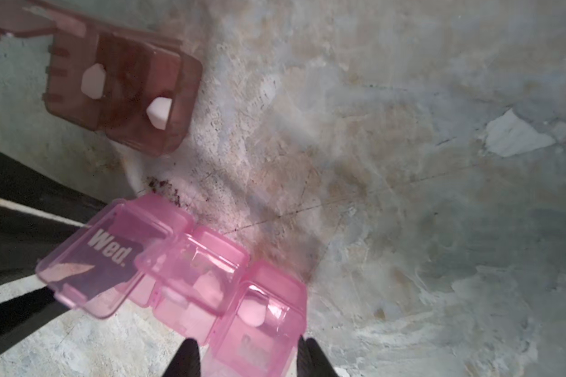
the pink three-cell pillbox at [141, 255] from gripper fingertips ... 4.5 cm.
